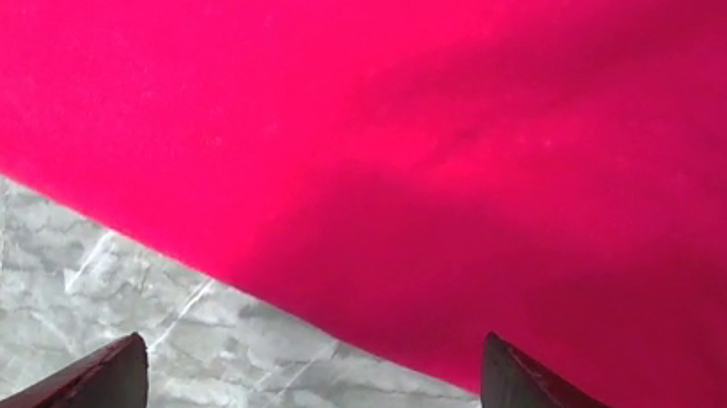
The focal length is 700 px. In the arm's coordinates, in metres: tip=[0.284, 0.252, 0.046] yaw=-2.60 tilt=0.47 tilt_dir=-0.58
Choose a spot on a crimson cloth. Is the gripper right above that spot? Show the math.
Crimson cloth: at (552, 98)
Going straight down, the gripper lands at: (340, 289)
Gap right in the picture: about 0.045 m
Gap up in the picture: about 0.050 m
Picture right, in the arm's axes = (cos(yaw), sin(yaw)) = (cos(-2.60), sin(-2.60)) = (-0.857, -0.516)
Picture up, in the arm's axes = (-sin(yaw), cos(yaw)) = (0.516, -0.857)
Move = gap right * picture right + gap up * picture up = 0.045 * (-0.857, -0.516) + 0.050 * (0.516, -0.857) = (-0.013, -0.066) m
Goal = tip + move = (0.284, 0.252) + (-0.013, -0.066) = (0.271, 0.186) m
Length of the move = sqrt((-0.013)^2 + (-0.066)^2) = 0.067 m
Lined up (within 0.02 m)? 0.067 >= 0.02, so no
